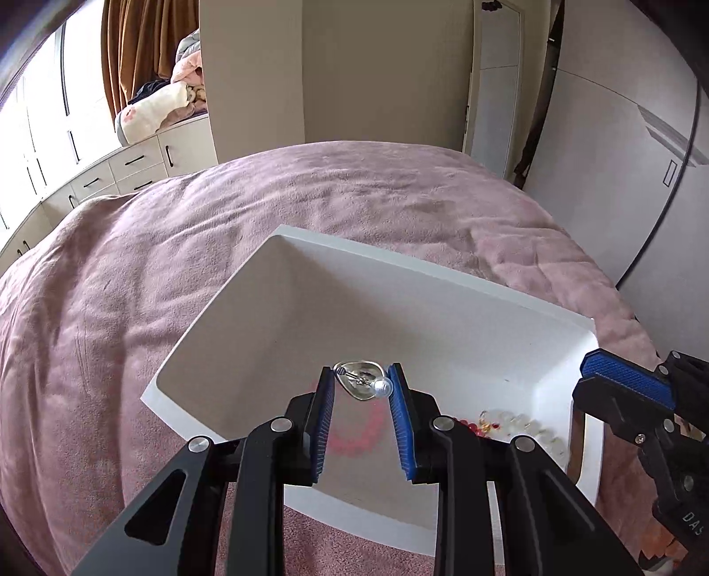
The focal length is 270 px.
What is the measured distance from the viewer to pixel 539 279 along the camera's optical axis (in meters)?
0.31

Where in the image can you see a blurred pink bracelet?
(361,437)

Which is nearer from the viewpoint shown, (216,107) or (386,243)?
(386,243)

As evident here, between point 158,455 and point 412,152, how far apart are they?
70.0cm

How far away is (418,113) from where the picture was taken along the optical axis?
1.03m

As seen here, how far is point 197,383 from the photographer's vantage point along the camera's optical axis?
0.17m

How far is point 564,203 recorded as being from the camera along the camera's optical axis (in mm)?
1180

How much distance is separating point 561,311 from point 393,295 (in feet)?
0.46

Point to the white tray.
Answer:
[399,270]

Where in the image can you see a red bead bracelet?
[471,428]

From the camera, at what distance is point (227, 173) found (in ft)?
1.58

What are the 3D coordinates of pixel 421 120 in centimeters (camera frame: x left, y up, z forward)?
(-30.7, 89.0, 106.4)

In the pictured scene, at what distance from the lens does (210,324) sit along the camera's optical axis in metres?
0.17

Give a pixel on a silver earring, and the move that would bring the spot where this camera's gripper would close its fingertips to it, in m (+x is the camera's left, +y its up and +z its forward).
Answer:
(361, 384), offset (-0.002, 0.001, -0.017)

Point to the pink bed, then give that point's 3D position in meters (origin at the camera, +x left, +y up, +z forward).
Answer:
[133, 288], at (0.310, 0.023, 0.282)

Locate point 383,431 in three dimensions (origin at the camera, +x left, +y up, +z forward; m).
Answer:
(-0.022, -0.106, 0.210)

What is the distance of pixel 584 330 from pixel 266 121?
1147 millimetres

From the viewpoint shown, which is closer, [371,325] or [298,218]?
[371,325]

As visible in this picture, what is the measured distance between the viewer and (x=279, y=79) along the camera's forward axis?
28.55 inches

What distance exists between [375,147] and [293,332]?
513 mm

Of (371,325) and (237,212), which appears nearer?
(371,325)

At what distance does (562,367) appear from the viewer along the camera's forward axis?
0.612ft
